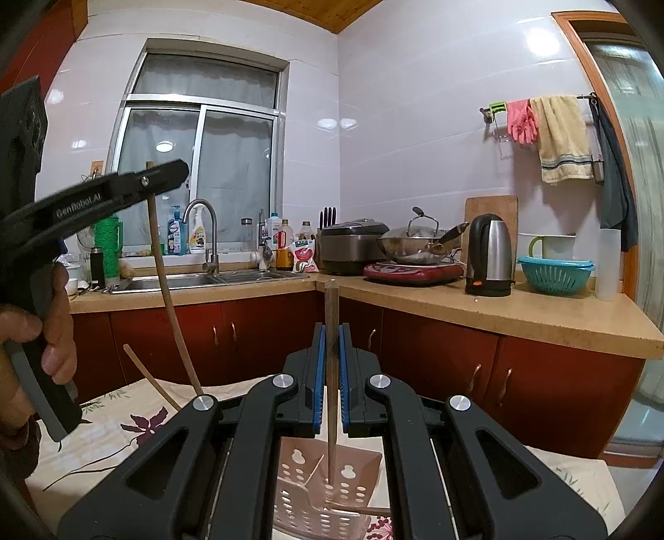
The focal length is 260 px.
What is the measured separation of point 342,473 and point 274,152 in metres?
1.751

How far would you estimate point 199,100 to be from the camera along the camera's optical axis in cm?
120.5

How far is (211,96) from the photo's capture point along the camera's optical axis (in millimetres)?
1368

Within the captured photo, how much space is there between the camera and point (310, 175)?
1620mm

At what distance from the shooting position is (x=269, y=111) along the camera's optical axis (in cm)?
151.9

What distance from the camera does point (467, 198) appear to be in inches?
39.68

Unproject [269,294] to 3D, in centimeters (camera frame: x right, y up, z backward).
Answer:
(-22.9, -9.7, -90.1)

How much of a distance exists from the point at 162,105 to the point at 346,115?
130.4 centimetres

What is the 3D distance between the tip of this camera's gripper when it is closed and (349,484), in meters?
0.211

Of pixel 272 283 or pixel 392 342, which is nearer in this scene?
pixel 392 342

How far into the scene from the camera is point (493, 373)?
45.4cm

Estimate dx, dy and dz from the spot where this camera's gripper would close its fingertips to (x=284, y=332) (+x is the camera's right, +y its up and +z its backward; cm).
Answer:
(-18.7, -21.4, -82.5)

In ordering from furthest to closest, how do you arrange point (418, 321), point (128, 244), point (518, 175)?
point (128, 244), point (518, 175), point (418, 321)

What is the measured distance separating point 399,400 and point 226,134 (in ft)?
6.042

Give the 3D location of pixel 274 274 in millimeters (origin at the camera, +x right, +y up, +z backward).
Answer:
(-269, -32, -1162)

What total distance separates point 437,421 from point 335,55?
2.473 m

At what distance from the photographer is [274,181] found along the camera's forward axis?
5.224 feet

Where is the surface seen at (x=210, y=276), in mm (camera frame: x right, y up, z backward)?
(-570, -40, -1099)

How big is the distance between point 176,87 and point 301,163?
112.9 centimetres

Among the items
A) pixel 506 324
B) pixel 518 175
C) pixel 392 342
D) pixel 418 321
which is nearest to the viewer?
pixel 506 324

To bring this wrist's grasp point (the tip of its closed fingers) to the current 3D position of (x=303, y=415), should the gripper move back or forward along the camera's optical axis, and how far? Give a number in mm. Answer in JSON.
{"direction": "back", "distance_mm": 61}

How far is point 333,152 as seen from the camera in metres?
1.716

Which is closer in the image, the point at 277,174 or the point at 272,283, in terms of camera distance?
the point at 272,283

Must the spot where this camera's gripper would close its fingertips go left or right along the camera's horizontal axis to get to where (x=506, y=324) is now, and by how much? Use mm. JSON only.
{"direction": "right", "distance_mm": 356}

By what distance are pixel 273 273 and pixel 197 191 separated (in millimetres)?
773

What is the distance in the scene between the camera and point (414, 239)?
0.863m
